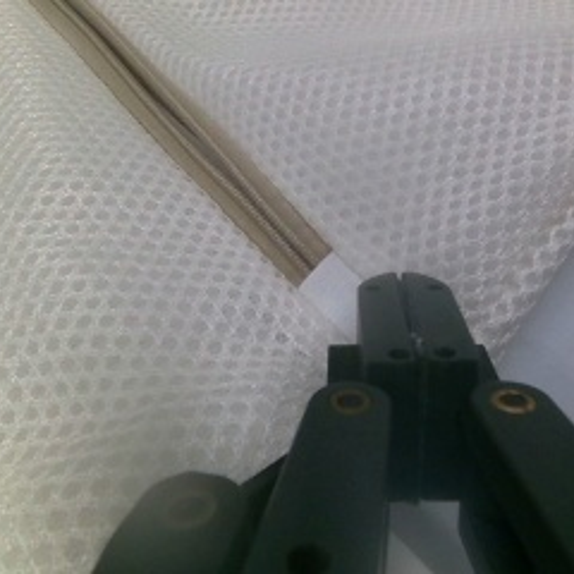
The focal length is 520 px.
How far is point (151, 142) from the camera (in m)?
0.128
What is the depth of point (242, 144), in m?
0.124
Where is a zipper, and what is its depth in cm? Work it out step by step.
Position in the image: (204, 151)
Edge pixels: (163, 145), (199, 110)
Span in pixels = sqrt((199 - 163)^2 + (145 - 110)^2) = 50 px
True span: about 1.3 cm
Depth = focal length * true span / span in pixels = 520 * 1.3 / 50 = 13.5 cm
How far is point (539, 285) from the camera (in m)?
0.095
